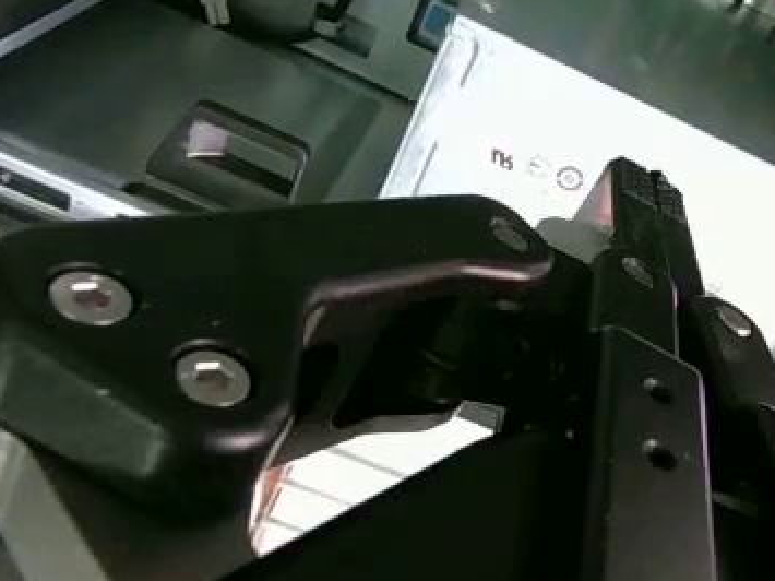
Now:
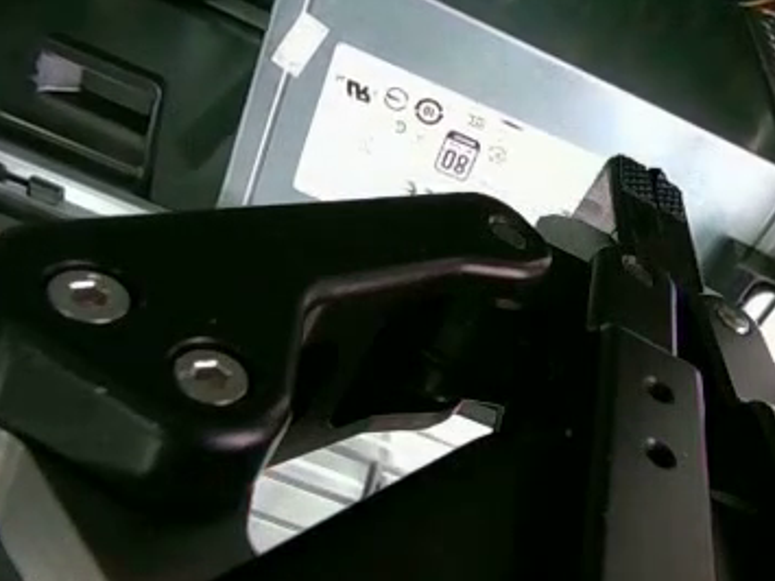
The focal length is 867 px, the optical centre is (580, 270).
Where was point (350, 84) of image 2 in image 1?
[495, 152]
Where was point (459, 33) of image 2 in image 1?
[605, 106]
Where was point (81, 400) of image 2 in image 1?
on the gripper
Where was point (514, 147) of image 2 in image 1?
hidden
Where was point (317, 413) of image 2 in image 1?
on the gripper
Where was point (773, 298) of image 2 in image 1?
out of view
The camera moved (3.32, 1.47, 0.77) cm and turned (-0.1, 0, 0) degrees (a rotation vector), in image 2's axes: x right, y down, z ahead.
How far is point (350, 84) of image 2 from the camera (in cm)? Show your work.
Same point in image 1: (495, 152)
Lens distortion: small
Without the rotation = (495, 152) rotated by (0.1, 0, 0) degrees = (495, 150)
Parallax in x = 495 - 350 = 145 px
Pixels from centre = 495 - 580 = -85 px
Depth = (focal length * move right - pixels from centre * move ahead) / parallax = (867 * 3.32 - (-85) * 0.77) / 145 = (2878.44 - (-65.45)) / 145 = 2943.89 / 145 = 20.3 cm
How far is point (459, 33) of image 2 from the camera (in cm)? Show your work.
Same point in image 1: (605, 106)
Lens distortion: small
Without the rotation = (605, 106) rotated by (0.1, 0, 0) degrees = (605, 104)
Parallax in x = 605 - 459 = 146 px
Pixels from centre = 605 - 580 = 25 px
Depth = (focal length * move right - pixels from centre * move ahead) / parallax = (867 * 3.32 - 25 * 0.77) / 146 = (2878.44 - 19.25) / 146 = 2859.19 / 146 = 19.6 cm
